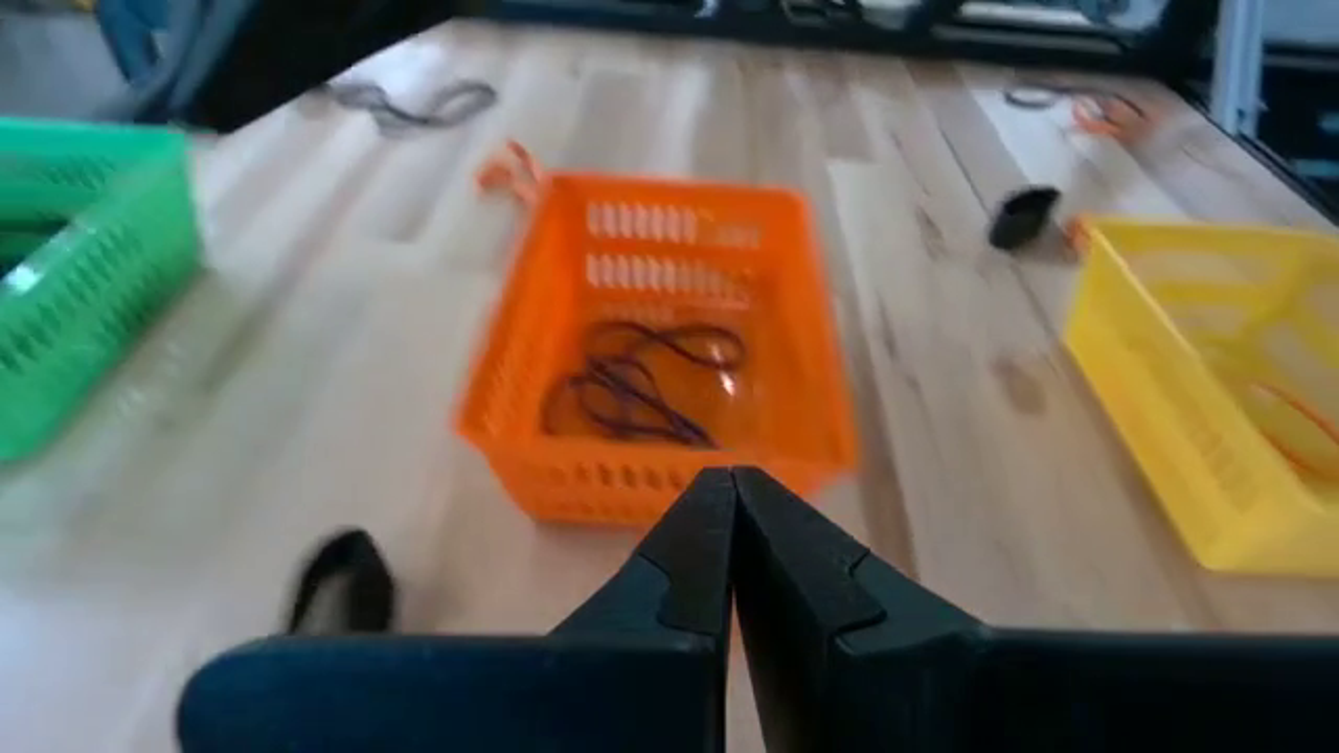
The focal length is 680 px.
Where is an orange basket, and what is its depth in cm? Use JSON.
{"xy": [653, 254], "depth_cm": 30.4}
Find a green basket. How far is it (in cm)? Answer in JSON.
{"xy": [99, 233], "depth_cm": 24.8}
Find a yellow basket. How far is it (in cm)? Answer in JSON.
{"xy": [1243, 346], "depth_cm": 31.4}
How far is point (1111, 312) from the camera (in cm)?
27.3
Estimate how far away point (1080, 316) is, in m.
0.298
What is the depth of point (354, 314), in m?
0.301
